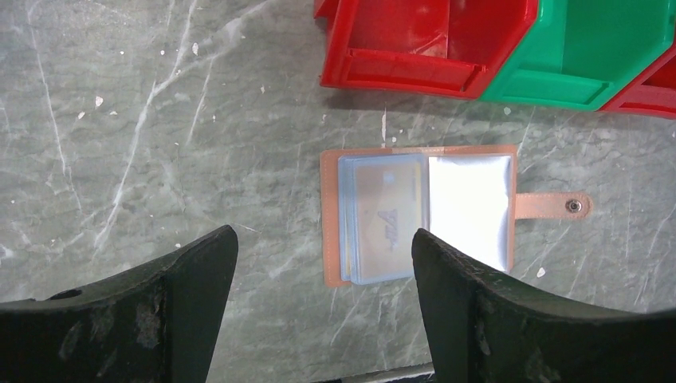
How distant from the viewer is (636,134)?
35.0 cm

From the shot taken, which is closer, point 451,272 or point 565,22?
point 451,272

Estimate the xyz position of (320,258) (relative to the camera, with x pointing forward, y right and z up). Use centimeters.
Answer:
(26.5, -1.3, -5.0)

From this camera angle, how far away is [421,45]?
267 millimetres

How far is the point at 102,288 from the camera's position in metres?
0.081

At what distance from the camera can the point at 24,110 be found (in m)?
0.200

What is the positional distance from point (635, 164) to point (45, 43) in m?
0.510

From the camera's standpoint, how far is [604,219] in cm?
35.0

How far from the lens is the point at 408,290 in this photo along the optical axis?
29.0 centimetres

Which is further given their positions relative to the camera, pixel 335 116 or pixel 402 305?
pixel 402 305

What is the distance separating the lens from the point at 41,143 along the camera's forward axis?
20.4cm

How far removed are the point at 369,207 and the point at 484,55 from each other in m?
0.132

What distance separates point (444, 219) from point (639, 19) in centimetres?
20.3

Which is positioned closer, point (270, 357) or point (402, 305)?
point (270, 357)

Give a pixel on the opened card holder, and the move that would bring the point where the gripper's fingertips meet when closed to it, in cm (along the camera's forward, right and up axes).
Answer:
[471, 207], offset (12.2, 11.2, 0.6)

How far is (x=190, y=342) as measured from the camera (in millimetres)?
103

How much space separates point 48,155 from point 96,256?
0.068 meters

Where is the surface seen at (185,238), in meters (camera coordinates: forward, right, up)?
(0.234, -0.104, -0.031)
